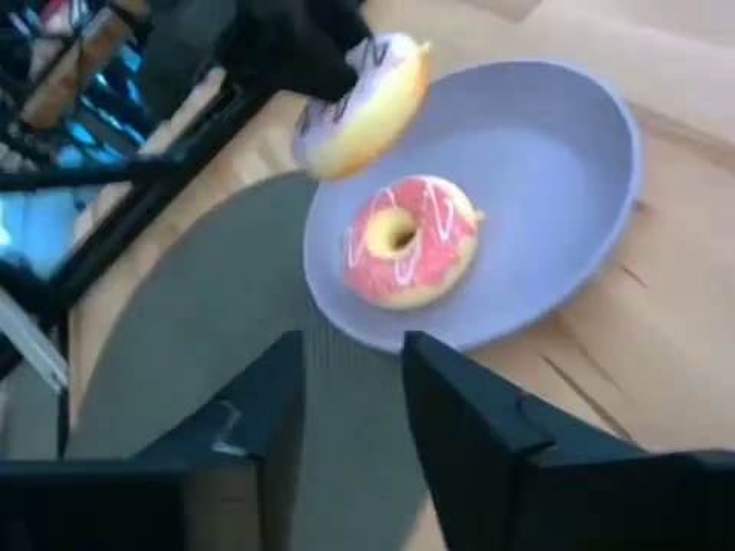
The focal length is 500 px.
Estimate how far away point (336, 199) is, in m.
0.35
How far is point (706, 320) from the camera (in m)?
0.21
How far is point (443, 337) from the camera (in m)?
0.26
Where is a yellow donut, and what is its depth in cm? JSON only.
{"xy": [346, 132], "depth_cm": 24.0}
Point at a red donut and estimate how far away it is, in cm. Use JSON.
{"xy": [412, 234], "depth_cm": 28.7}
